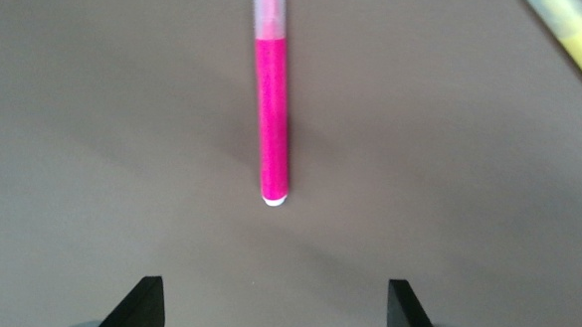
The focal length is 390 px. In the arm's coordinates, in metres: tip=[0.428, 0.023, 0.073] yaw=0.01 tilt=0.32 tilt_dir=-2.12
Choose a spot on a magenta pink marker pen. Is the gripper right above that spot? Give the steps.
Magenta pink marker pen: at (270, 87)
Spot straight below the gripper: (308, 199)
Gap right in the image ≈ -0.018 m
Gap up in the image ≈ 0.070 m
Image right, in the arm's axes = (cos(yaw), sin(yaw)) = (cos(0.01), sin(0.01)) = (1.000, 0.010)
Image up, in the arm's axes = (-sin(yaw), cos(yaw)) = (-0.010, 1.000)
Move = gap right × image right + gap up × image up = -0.018 × (1.000, 0.010) + 0.070 × (-0.010, 1.000) = (-0.019, 0.070) m
Target = tip + move = (0.428, 0.023) + (-0.019, 0.070) = (0.409, 0.093) m
Distance to move = √((-0.019)² + 0.070²) = 0.073 m
Lined up (within 0.02 m)? 0.073 ≥ 0.02, so no
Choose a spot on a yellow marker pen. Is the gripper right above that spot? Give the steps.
Yellow marker pen: at (580, 17)
Spot straight below the gripper: (308, 199)
Gap right in the image ≈ 0.122 m
Gap up in the image ≈ 0.107 m
Image right, in the arm's axes = (cos(yaw), sin(yaw)) = (cos(0.01), sin(0.01)) = (1.000, 0.010)
Image up, in the arm's axes = (-sin(yaw), cos(yaw)) = (-0.010, 1.000)
Move = gap right × image right + gap up × image up = 0.122 × (1.000, 0.010) + 0.107 × (-0.010, 1.000) = (0.121, 0.108) m
Target = tip + move = (0.428, 0.023) + (0.121, 0.108) = (0.549, 0.131) m
Distance to move = √(0.121² + 0.108²) = 0.162 m
Lined up (within 0.02 m)? 0.162 ≥ 0.02, so no
